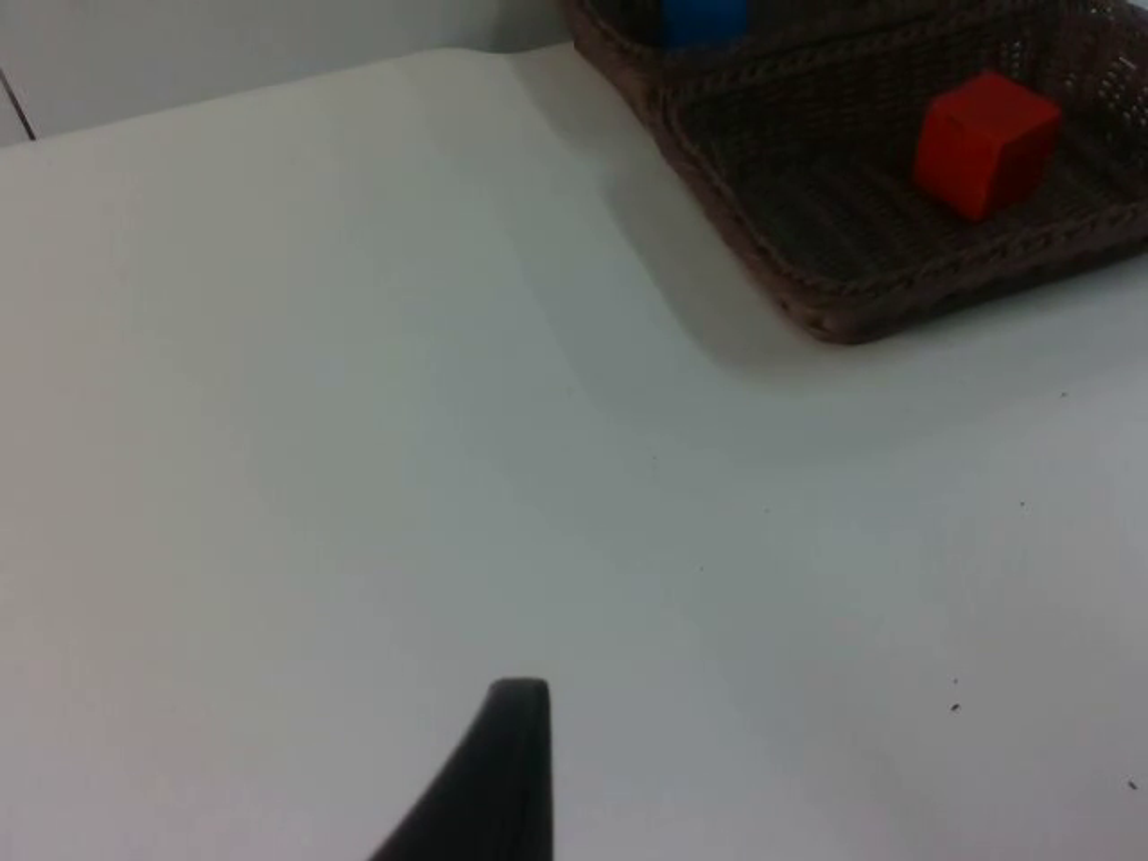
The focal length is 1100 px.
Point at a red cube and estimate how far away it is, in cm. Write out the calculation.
Location: (982, 144)
Endpoints: (924, 117), (1041, 176)
Size in the image = √((1041 − 924)² + (176 − 117)²) = 131 px
True size ≈ 7.0 cm
Distance = focal length × true size ÷ size in the image = 1100 × 7.0 ÷ 131 = 58.8 cm
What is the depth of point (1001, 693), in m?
0.43
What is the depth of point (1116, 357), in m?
0.54
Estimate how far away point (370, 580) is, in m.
0.47
